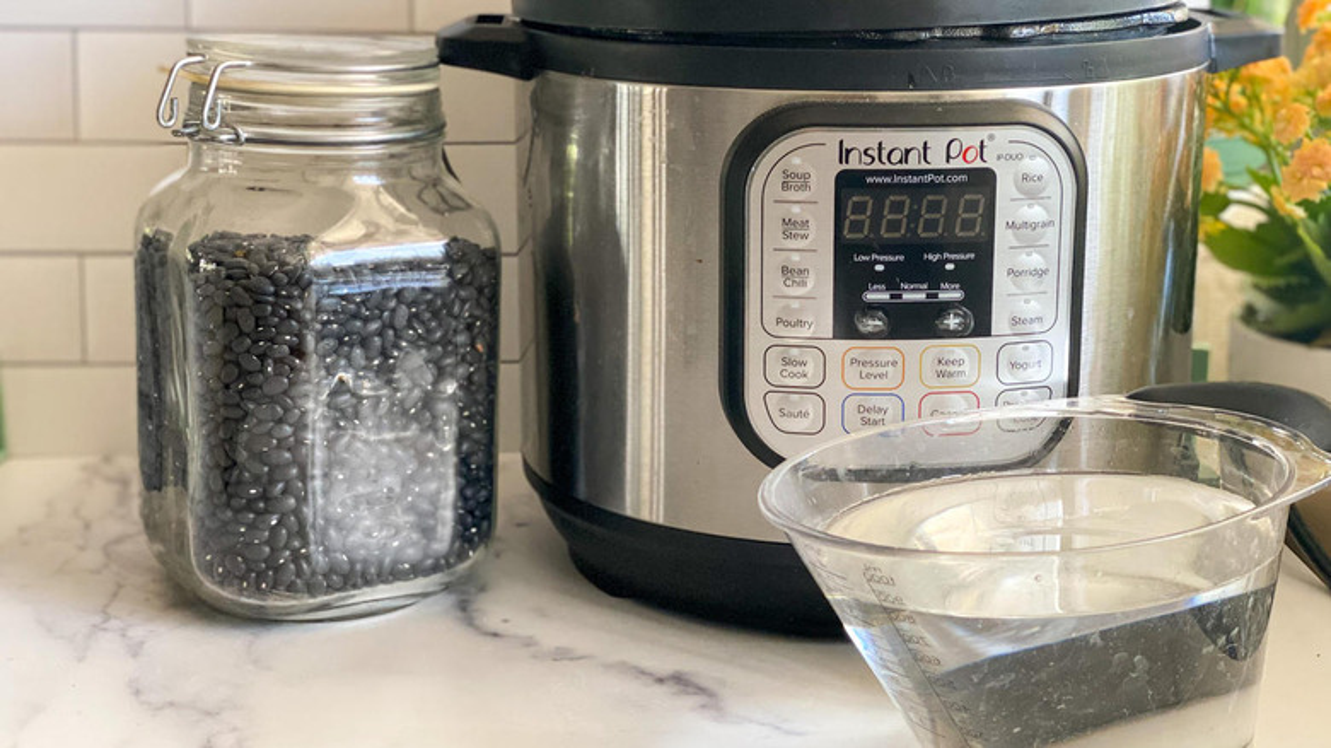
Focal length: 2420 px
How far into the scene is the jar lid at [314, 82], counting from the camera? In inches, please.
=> That's 36.0 in.
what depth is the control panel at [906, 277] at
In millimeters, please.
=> 861 mm, roughly.
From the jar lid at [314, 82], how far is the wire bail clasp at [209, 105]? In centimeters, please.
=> approx 4.3 cm
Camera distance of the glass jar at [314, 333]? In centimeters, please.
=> Its depth is about 90.5 cm.
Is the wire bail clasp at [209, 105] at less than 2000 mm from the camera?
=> Yes.
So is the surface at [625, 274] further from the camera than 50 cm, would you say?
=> Yes.
